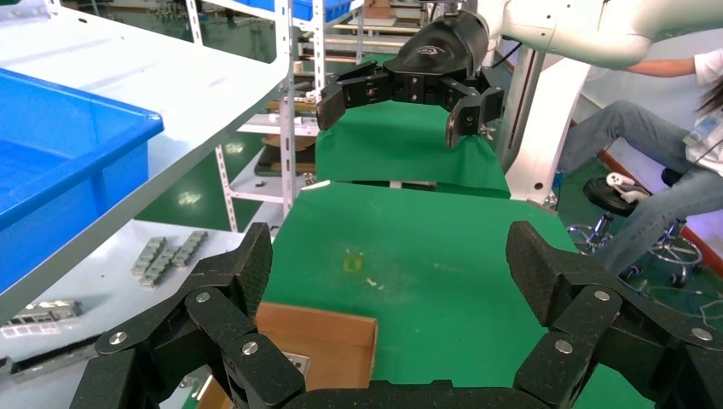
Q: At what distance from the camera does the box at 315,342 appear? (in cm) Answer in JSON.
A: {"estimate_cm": 53.9}
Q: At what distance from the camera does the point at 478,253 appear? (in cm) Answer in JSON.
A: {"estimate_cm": 72.4}
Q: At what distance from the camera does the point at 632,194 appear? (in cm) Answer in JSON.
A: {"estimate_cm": 177.4}
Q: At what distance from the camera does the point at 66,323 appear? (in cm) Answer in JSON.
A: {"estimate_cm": 66.4}
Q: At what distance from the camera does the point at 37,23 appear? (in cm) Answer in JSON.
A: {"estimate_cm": 67.7}
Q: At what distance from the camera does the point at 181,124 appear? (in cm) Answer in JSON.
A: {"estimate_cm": 47.7}
